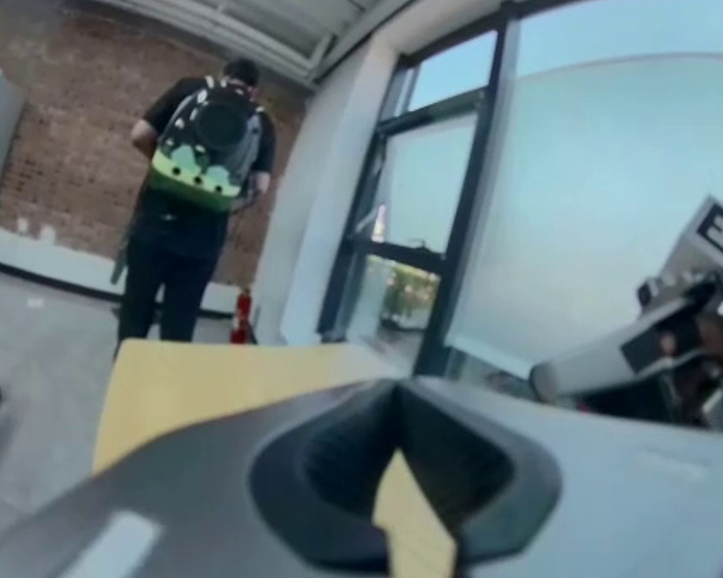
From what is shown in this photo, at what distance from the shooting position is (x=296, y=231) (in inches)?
66.15

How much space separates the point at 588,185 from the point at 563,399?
91.2cm

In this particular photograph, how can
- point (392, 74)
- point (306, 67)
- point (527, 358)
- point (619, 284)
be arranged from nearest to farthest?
point (619, 284) → point (527, 358) → point (392, 74) → point (306, 67)

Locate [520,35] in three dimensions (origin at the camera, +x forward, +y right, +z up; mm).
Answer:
(773, 780, 1271)

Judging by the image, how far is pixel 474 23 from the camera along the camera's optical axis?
95.1cm

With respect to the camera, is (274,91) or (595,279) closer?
(595,279)

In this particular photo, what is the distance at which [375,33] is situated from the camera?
1316 millimetres

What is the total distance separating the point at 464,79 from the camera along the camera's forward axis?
103.5 cm

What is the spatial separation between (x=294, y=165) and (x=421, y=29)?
4.732 feet

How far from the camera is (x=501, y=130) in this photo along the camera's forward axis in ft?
2.897

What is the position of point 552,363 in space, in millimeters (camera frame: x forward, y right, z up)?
(130, 112, -48)

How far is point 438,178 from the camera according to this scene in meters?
1.145

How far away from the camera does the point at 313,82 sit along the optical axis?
2.076 m

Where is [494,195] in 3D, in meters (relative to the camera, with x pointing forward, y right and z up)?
(0.907, 0.536, 0.369)

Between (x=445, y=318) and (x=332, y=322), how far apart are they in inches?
33.82

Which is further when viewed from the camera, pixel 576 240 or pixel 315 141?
pixel 315 141

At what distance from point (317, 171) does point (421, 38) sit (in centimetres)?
120.0

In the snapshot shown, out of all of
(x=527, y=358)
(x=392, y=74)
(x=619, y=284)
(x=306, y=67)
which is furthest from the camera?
(x=306, y=67)

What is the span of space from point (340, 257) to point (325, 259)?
10.0 centimetres

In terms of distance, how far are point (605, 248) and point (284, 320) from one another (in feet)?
5.457

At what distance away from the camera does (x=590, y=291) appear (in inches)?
24.81

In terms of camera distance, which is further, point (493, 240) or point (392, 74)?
point (392, 74)

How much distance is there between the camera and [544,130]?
2.401 feet
